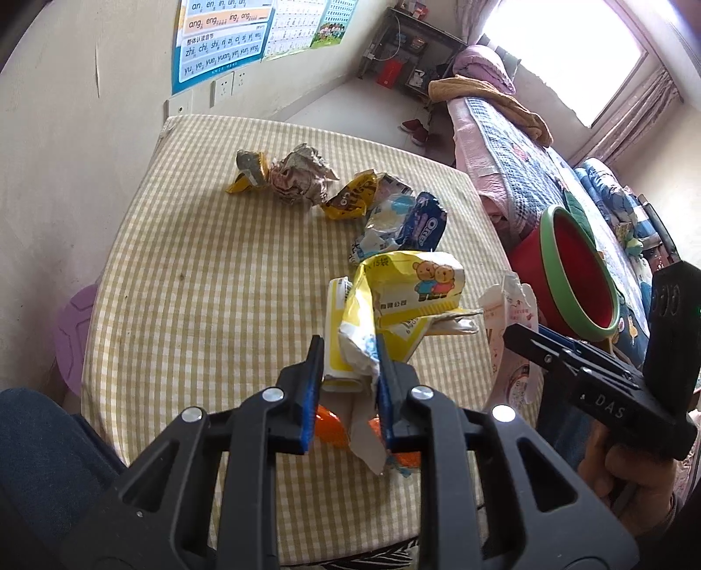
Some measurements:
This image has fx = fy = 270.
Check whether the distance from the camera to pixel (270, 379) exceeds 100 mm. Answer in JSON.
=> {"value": true}
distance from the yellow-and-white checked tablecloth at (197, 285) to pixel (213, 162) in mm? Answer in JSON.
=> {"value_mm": 170}
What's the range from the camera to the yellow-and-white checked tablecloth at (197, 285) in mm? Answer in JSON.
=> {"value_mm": 213}
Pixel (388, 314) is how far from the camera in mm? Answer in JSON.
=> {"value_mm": 139}
